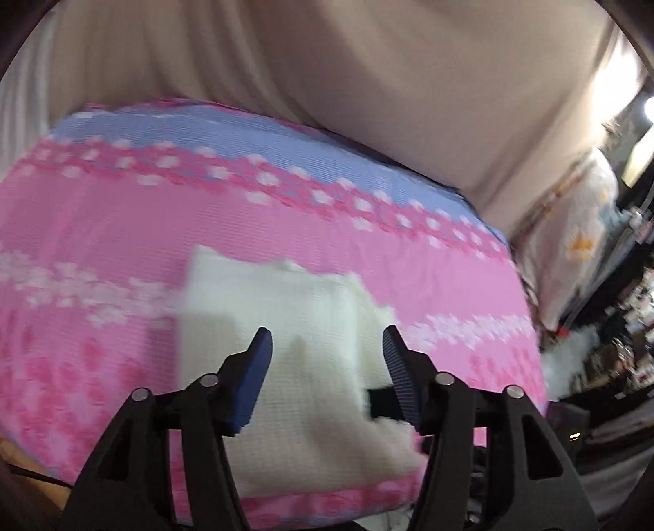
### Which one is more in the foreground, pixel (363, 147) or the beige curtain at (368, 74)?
The beige curtain at (368, 74) is closer.

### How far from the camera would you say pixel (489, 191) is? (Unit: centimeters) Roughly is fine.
The camera is 63 centimeters from pixel (489, 191).

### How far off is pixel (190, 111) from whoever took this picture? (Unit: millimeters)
It's 474 millimeters away.

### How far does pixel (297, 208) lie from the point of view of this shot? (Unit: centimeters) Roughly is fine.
Roughly 42 centimeters.

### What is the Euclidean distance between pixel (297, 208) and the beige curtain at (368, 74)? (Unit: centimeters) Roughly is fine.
~34 centimeters

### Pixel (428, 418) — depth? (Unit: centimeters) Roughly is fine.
Close to 6 centimeters.

